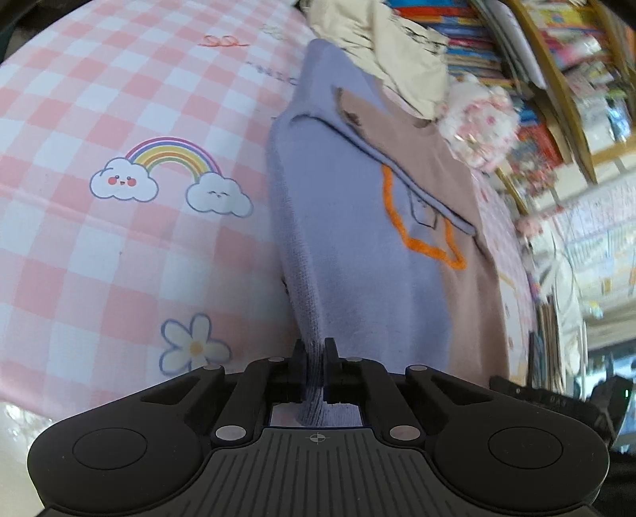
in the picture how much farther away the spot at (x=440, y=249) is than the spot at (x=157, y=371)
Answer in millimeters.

189 millimetres

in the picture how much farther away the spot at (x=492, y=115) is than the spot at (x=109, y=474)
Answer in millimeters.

411 millimetres

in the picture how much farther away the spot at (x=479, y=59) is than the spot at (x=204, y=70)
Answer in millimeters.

259 millimetres

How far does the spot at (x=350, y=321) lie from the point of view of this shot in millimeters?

186 millimetres

